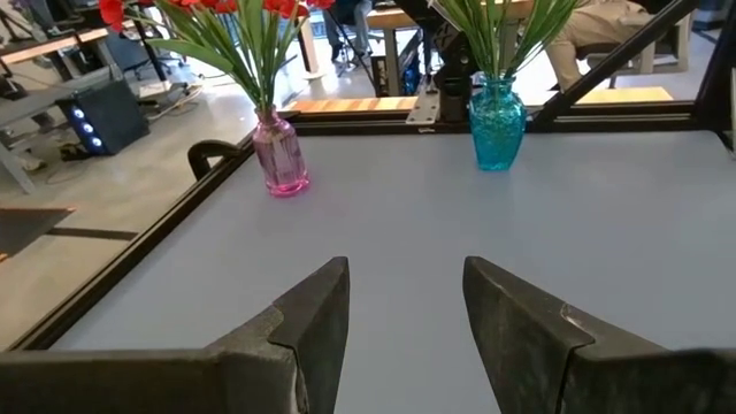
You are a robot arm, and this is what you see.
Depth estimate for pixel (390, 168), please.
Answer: Around 576 mm.
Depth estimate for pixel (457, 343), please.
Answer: Around 320 mm.
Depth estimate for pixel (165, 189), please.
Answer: Around 2483 mm.
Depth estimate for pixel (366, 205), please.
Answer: Around 505 mm.
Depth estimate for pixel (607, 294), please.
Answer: Around 336 mm.
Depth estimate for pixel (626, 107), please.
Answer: Around 587 mm.
